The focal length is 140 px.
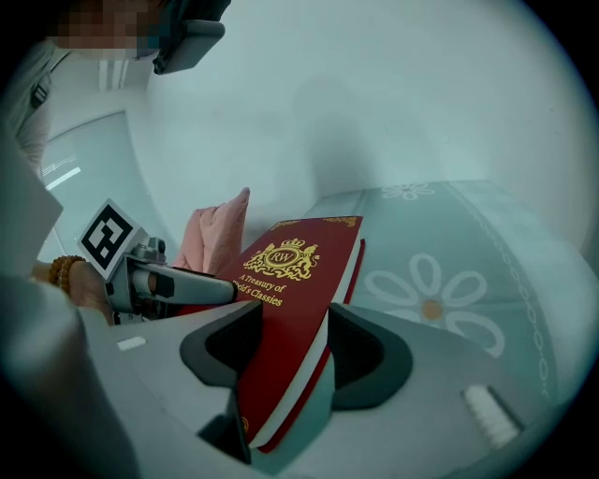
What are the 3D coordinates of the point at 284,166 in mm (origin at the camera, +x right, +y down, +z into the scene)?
(-54, -289, 561)

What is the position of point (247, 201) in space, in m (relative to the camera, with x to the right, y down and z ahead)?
(-0.158, -0.106, 0.423)

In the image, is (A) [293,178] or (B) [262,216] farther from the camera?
(B) [262,216]

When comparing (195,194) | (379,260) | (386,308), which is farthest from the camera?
(195,194)

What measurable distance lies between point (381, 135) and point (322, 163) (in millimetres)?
223

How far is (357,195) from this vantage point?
1.454 feet

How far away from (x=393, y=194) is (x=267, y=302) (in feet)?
1.441

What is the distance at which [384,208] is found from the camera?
0.329m

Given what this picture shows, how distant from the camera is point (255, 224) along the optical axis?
2.738 feet

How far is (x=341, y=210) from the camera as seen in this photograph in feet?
1.335

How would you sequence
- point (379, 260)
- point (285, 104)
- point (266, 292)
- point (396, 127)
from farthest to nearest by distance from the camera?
point (285, 104)
point (396, 127)
point (379, 260)
point (266, 292)

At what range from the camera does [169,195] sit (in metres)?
1.347

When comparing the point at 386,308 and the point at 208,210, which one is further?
the point at 208,210

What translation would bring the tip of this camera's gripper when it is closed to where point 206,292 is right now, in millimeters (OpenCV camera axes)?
(-82, 3, 12)

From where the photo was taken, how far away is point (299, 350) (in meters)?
0.078

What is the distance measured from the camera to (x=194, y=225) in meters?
0.747

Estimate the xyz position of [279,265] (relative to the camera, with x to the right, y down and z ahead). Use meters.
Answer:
(-0.019, 0.030, 0.139)

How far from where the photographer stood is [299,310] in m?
0.101

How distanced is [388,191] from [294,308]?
0.452 meters

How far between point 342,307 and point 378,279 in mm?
145

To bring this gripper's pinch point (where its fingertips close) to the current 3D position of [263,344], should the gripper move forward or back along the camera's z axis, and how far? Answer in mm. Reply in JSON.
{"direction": "back", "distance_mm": 22}

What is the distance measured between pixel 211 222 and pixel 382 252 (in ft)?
2.233

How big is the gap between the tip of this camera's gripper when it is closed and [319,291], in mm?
26

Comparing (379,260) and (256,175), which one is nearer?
(379,260)

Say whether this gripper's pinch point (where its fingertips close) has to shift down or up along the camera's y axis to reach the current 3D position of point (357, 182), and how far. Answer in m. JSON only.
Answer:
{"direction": "up", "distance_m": 0.241}

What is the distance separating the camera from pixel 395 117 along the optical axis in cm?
29.6

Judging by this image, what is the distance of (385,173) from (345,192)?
15.5 cm
